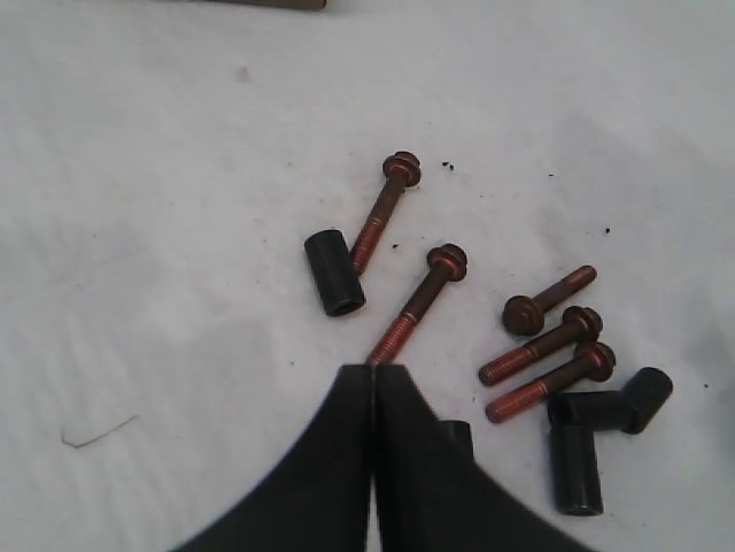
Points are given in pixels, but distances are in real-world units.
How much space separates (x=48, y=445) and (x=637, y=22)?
515 millimetres

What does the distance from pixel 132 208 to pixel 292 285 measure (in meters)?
0.070

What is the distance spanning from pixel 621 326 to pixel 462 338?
0.102m

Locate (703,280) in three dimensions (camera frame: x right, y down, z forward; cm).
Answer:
(20.5, 1.7, 35.0)

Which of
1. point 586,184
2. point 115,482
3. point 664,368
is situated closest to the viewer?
point 115,482

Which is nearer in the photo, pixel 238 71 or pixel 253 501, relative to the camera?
pixel 253 501

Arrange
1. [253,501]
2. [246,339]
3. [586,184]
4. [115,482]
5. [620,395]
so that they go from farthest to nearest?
[586,184], [620,395], [246,339], [115,482], [253,501]

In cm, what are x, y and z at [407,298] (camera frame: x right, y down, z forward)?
(1.8, 2.1, 25.7)

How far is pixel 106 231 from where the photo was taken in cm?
21.7

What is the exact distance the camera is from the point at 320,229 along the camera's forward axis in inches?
10.08

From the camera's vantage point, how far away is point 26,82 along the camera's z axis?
232mm

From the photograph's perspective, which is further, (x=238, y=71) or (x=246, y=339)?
(x=238, y=71)

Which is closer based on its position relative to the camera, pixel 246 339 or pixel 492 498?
pixel 492 498

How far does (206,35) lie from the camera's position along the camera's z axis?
11.13 inches

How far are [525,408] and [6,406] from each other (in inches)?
7.83

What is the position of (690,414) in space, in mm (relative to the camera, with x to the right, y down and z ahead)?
(164, 83, 292)

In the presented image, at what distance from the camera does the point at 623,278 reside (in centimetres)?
32.2

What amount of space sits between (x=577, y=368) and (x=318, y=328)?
0.122 meters

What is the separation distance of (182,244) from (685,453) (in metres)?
0.255

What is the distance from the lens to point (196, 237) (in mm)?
230

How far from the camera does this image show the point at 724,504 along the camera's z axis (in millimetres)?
272

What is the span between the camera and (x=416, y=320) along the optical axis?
24.4 cm

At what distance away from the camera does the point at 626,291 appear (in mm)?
318
